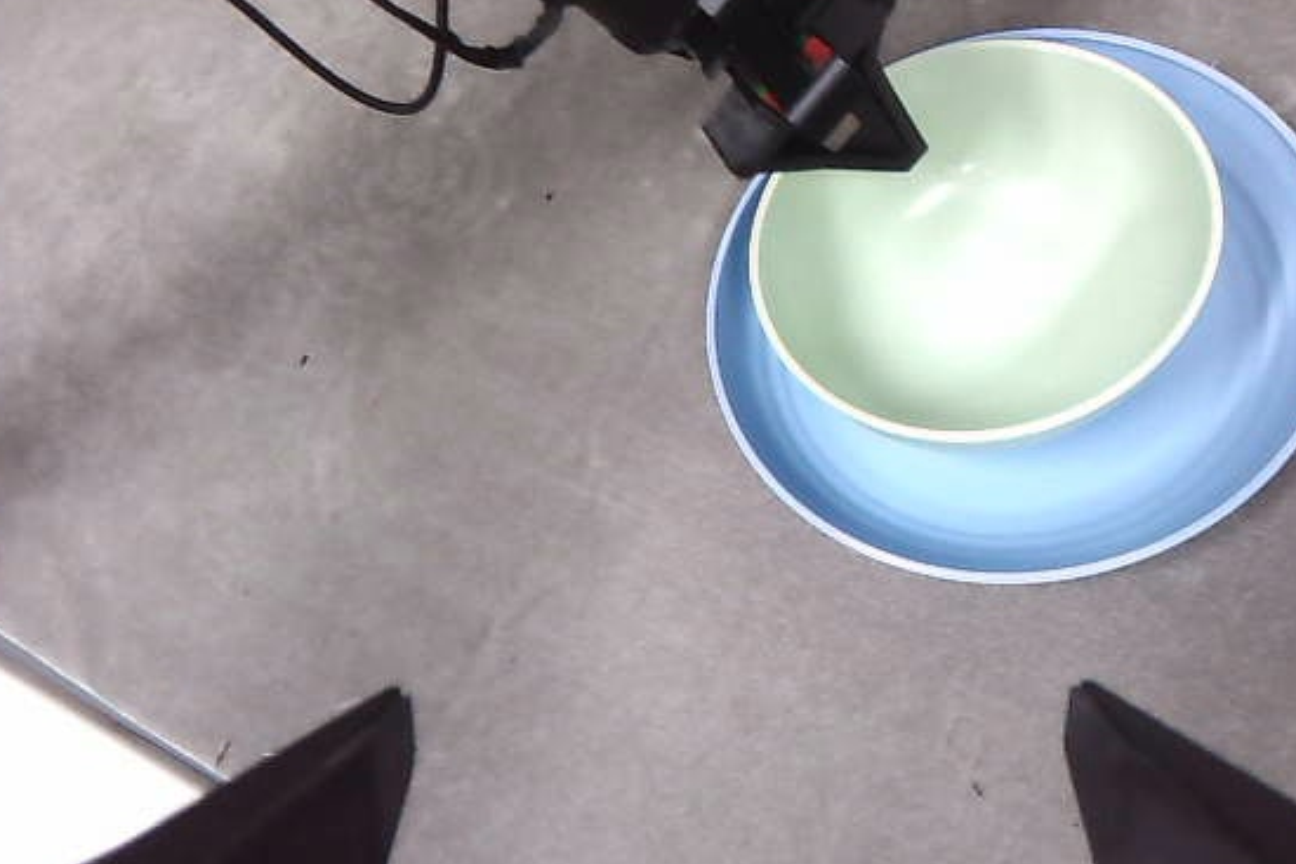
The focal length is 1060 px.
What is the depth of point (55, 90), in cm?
54.7
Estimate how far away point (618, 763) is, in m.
0.346
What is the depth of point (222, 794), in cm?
9.6
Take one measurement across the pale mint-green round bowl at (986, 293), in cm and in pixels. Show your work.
Physical size: about 13.2 cm
Edges: (829, 400), (1159, 90)
Size in the image = sqrt((1159 - 829)^2 + (400 - 90)^2) = 453 px
